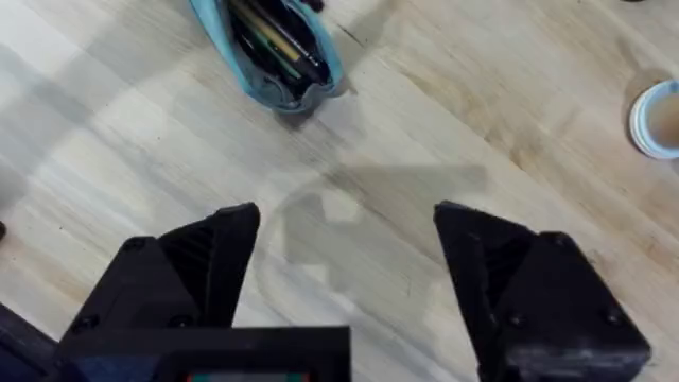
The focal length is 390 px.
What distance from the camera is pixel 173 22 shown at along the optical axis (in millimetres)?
400

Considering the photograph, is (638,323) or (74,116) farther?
(638,323)

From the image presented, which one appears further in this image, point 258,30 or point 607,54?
point 607,54

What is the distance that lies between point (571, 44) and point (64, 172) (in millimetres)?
551

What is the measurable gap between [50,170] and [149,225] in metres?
0.116

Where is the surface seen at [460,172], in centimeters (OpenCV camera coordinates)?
(12.5, -1.4, 41.6)

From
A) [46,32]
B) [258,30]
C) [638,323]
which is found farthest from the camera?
[638,323]

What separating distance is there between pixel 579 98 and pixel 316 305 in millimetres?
360

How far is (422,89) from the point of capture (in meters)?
0.411

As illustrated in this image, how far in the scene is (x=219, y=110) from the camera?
0.406 m

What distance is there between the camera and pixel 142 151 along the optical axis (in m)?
0.406

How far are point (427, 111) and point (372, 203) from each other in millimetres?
113

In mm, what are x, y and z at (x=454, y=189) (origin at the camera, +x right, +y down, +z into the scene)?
(118, 4, 417)

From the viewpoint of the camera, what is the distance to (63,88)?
0.400 m

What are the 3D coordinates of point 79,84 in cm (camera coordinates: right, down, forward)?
(-27.4, -10.5, 40.0)

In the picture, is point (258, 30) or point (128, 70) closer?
point (258, 30)

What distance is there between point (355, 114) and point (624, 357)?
1.123 feet

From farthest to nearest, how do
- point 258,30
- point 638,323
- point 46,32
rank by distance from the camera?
1. point 638,323
2. point 46,32
3. point 258,30

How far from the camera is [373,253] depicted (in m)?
0.418

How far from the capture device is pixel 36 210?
405mm

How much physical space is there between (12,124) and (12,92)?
0.107 ft

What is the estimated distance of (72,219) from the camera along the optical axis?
407 mm

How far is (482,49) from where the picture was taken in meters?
0.410
